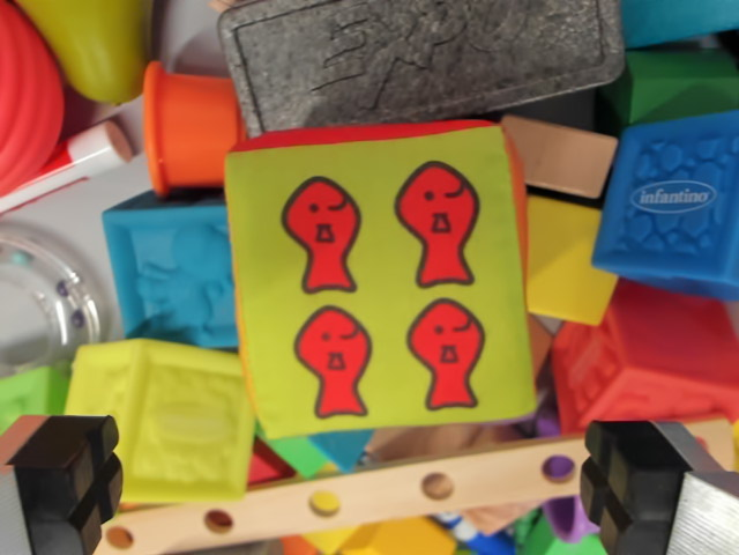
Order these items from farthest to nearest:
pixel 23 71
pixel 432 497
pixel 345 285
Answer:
1. pixel 432 497
2. pixel 23 71
3. pixel 345 285

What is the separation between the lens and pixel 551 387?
0.942 feet

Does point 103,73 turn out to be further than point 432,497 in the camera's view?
No

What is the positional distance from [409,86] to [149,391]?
0.462 ft

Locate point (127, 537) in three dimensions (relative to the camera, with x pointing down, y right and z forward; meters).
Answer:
(0.120, -0.117, 0.275)

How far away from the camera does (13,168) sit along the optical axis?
21.0 cm

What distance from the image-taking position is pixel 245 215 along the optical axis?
0.489 ft

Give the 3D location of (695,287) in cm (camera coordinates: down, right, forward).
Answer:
(0.3, 10.7, 19.9)

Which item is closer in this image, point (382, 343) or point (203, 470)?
point (382, 343)

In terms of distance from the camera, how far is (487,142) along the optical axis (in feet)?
0.49

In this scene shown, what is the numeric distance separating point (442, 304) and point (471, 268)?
0.039ft

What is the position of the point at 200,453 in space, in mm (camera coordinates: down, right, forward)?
(66, -67, 222)

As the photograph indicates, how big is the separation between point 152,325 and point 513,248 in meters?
0.14

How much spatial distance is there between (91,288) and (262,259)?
0.528 feet

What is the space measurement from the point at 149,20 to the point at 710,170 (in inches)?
7.97

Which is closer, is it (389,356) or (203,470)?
(389,356)

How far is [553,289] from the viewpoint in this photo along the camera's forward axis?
231 mm

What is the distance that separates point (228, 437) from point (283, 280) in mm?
108

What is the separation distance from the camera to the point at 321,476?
25.5cm

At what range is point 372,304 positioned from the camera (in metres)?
0.15

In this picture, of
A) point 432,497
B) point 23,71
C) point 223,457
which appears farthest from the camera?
point 432,497

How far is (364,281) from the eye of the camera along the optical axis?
15.1 cm

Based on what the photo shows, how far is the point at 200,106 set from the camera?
0.688ft
